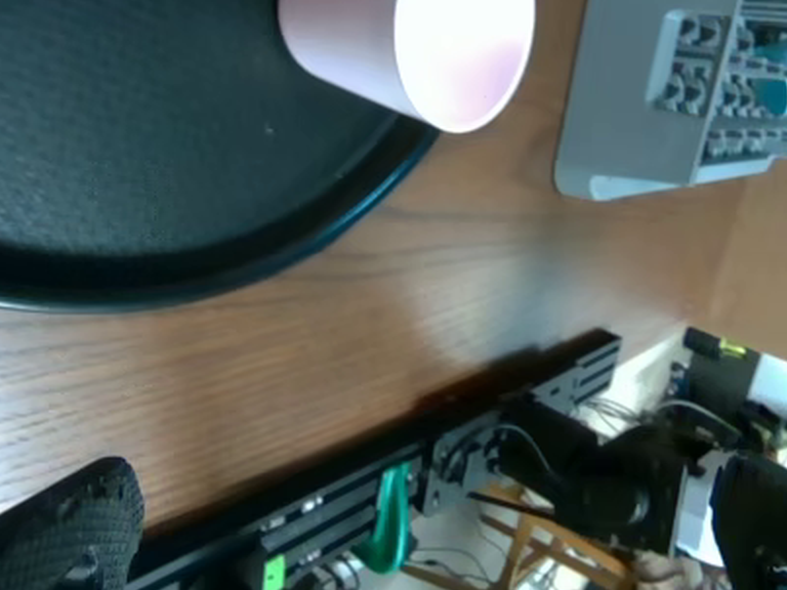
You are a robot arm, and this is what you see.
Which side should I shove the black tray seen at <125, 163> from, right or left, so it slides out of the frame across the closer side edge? right
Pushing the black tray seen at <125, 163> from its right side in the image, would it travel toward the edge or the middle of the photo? the edge
